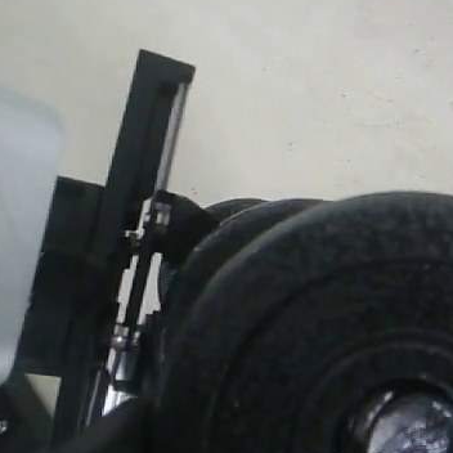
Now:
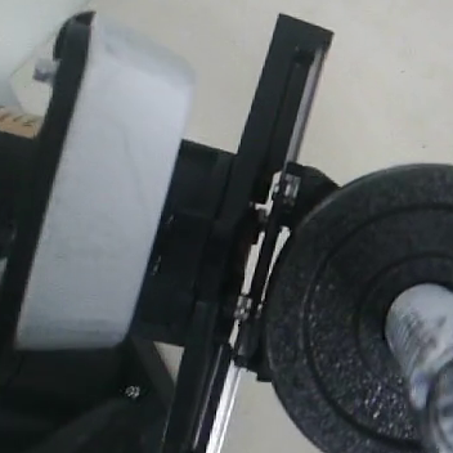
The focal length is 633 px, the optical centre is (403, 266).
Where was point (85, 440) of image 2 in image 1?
on the gripper
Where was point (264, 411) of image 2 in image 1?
hidden
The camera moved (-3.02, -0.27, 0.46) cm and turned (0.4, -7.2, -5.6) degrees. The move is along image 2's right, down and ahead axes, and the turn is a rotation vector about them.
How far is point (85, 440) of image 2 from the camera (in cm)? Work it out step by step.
In image 1: it moves with the camera, so can't triangulate
Depth by eye ~ 9.9 cm
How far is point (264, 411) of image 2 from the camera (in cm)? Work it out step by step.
In image 1: hidden, so can't triangulate
Depth by eye ~ 43.7 cm
